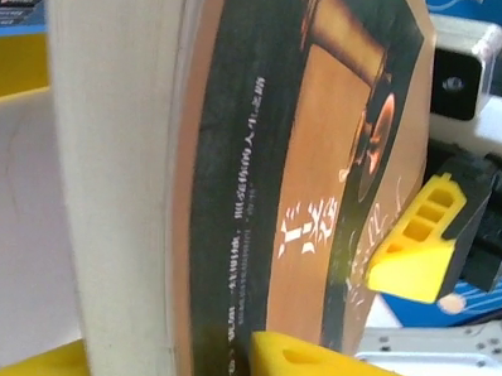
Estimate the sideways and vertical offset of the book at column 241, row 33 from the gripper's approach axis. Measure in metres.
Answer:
right: 0.009 m, up: 0.057 m
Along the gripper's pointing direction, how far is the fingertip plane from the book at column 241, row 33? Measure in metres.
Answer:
approximately 0.014 m
